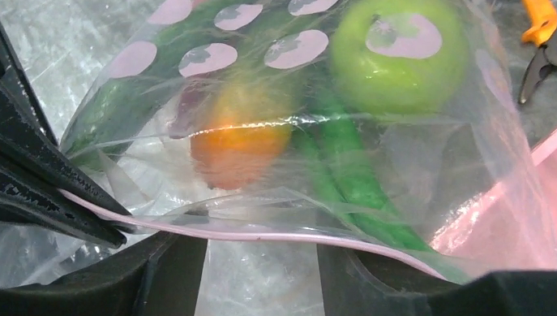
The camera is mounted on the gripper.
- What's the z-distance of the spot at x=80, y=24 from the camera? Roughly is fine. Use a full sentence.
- The spot at x=80, y=24 is at a depth of 36cm.
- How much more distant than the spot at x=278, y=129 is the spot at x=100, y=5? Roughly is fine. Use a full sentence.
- How much farther the spot at x=100, y=5 is than the spot at x=278, y=129 from the camera: 24cm.
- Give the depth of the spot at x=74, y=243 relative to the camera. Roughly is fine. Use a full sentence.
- From the lens, the spot at x=74, y=243 is about 32cm away.
